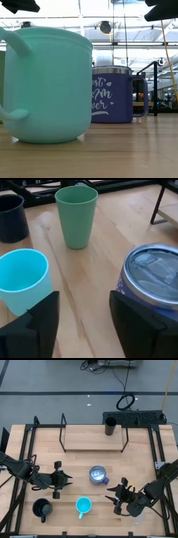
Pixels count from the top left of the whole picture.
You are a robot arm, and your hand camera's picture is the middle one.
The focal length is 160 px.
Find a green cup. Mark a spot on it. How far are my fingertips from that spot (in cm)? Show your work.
Where the fingertips would meet: at (84, 296), depth ≈ 10.9 cm
Green cup: at (76, 214), depth ≈ 30.6 cm
Ahead = object depth − fingertip depth = 30.6 − 10.9 = 19.7 cm
Right of the fingertips ≈ 0.4 cm
Down from the fingertips ≈ -12.4 cm
Total distance = √(ahead² + right² + down²) = √(19.7² + 0.4² + (-12.4)²) = 23.3 cm
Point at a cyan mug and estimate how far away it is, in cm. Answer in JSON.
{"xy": [20, 279], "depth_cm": 28.7}
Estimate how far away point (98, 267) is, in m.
0.34
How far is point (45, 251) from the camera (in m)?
0.39
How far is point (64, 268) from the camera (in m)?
0.35
